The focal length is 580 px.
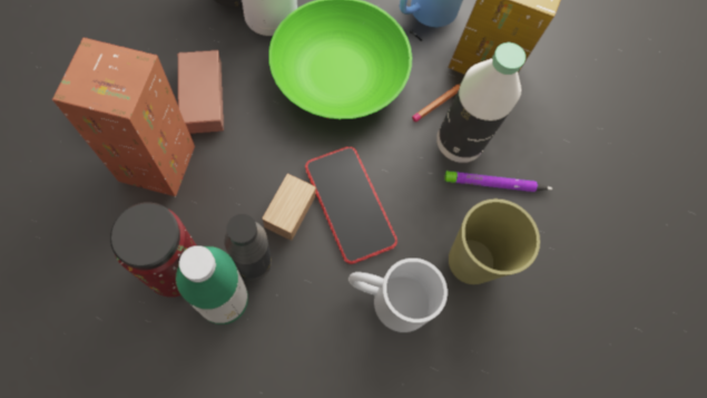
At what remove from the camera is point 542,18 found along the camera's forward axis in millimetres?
672

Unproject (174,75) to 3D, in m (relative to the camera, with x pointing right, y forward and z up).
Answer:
(-0.251, 0.784, 0.173)

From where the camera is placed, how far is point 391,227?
72.8 cm

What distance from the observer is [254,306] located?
0.688 metres

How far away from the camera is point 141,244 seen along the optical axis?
551mm

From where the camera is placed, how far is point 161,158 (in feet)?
2.097

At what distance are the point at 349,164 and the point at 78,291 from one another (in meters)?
0.368

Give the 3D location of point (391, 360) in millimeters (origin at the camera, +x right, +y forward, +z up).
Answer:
(43, 681, -187)

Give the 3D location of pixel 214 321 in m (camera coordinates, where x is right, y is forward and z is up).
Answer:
(-0.160, 0.656, -0.140)

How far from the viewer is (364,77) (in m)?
0.802

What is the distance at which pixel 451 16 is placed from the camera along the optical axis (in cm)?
83.0

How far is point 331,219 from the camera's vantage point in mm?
724

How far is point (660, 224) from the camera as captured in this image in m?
0.767

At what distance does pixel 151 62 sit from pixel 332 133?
28.6cm
